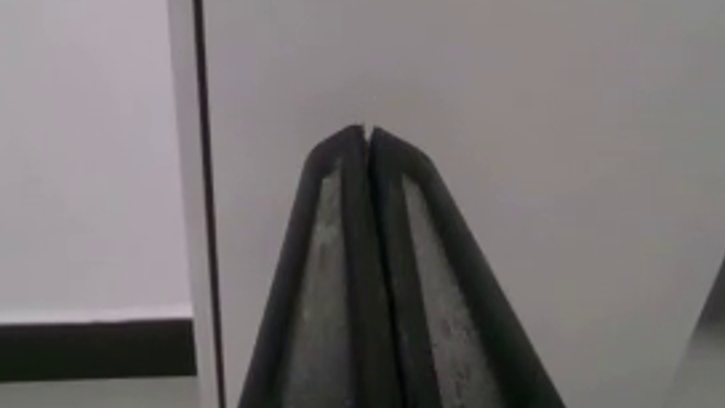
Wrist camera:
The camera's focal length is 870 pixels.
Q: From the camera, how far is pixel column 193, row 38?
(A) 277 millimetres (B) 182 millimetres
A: A
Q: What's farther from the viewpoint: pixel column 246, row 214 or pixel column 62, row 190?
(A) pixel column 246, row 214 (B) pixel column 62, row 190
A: B
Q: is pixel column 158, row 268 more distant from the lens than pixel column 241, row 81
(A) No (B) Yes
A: B
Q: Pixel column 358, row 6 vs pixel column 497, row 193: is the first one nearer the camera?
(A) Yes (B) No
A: A
